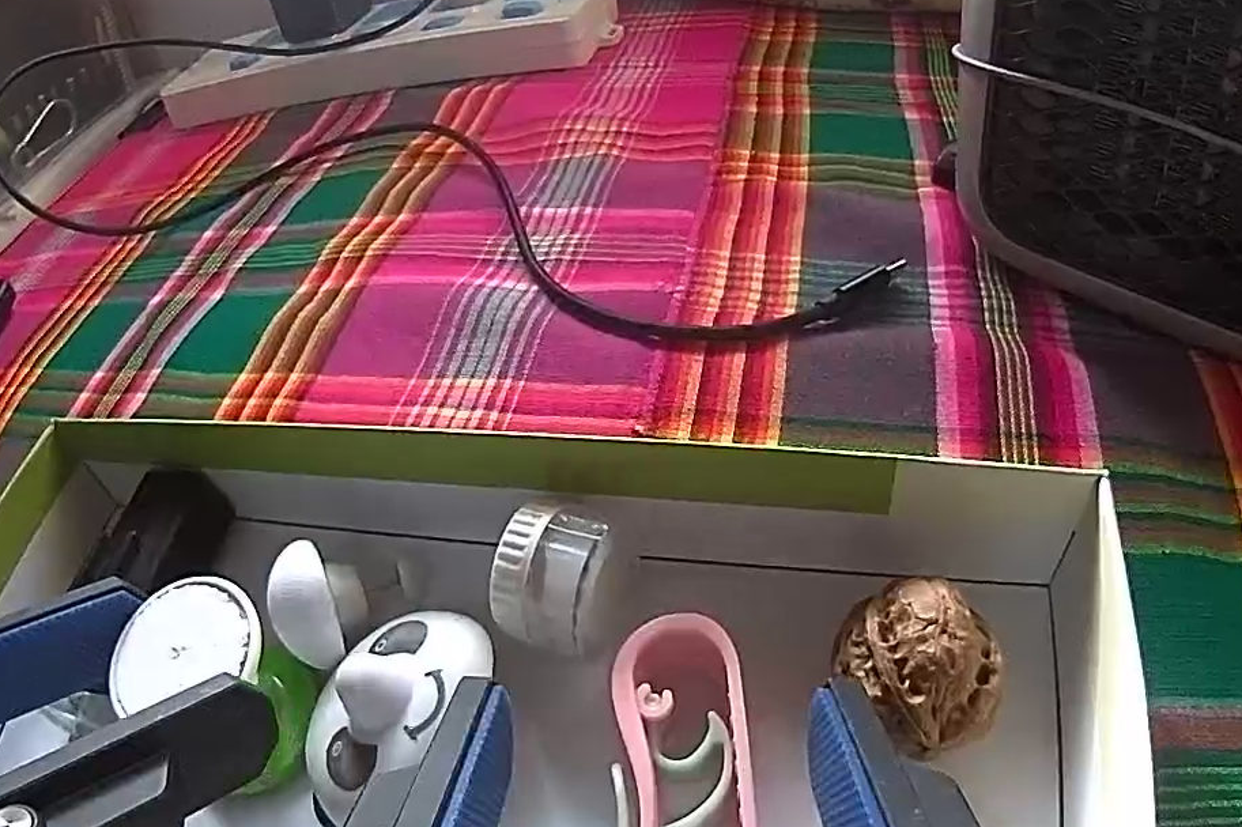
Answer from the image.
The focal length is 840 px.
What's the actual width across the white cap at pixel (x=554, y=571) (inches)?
Around 0.9 in, I'd say.
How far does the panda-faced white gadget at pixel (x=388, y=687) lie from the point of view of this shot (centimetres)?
About 13.0 cm.
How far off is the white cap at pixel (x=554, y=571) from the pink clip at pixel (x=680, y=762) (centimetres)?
3.8 cm or so.
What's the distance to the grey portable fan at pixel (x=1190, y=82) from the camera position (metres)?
That's 0.141 m.
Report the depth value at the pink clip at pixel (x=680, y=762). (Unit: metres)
I'd estimate 0.128 m.
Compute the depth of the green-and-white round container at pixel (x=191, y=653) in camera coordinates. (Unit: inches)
Its depth is about 5.1 in.
